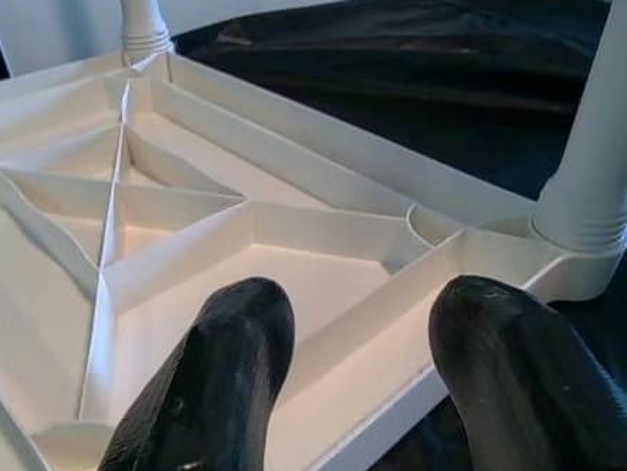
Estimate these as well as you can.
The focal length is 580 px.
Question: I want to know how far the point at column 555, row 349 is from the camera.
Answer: 7.1 centimeters

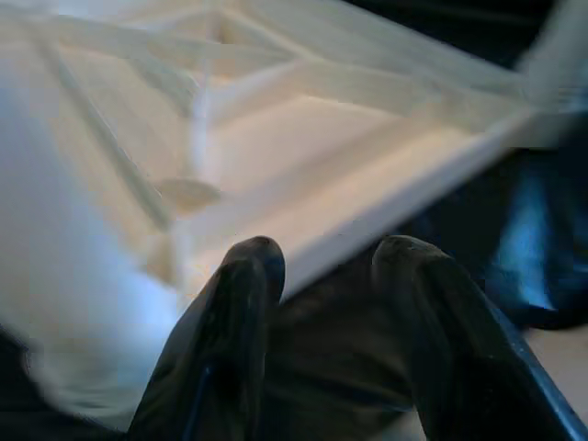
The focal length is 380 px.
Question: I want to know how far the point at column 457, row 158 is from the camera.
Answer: 24.0 centimeters

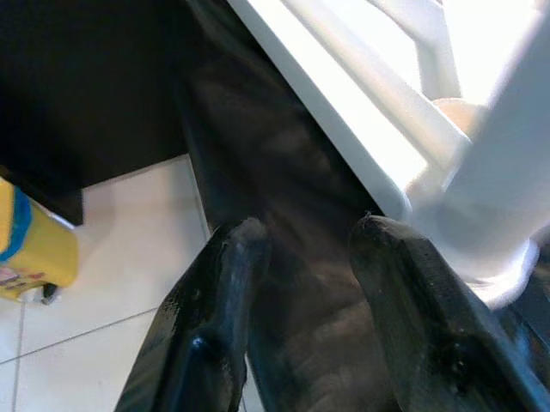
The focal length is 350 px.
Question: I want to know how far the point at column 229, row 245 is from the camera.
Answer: 7.9 centimeters

